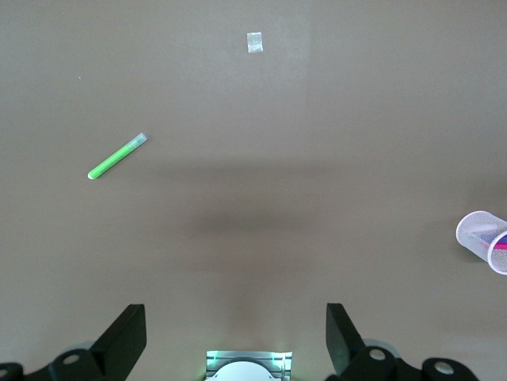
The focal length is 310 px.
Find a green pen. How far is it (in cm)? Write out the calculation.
Location: (139, 139)
Endpoints: (88, 178), (145, 135)
Apparent size = √((145 - 88)² + (178 - 135)²) = 71 px
True size ≈ 13.5 cm
Depth = focal length × true size / apparent size = 310 × 13.5 / 71 = 58.9 cm
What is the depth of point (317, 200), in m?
0.59
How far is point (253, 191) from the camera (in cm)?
58.5
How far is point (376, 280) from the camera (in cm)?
64.8
